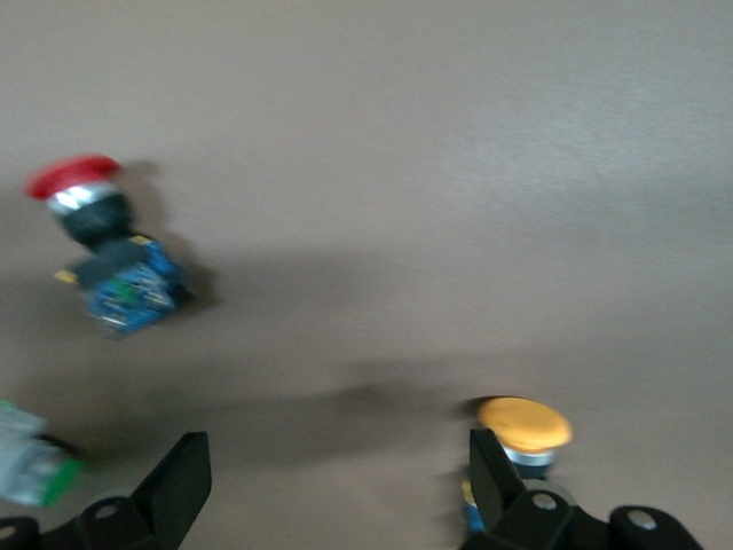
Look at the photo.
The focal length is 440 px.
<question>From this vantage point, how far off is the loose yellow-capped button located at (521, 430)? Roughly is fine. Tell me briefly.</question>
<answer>I'd estimate 19 cm.</answer>
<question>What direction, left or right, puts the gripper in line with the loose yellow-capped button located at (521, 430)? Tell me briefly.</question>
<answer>Right for the loose yellow-capped button located at (521, 430).</answer>
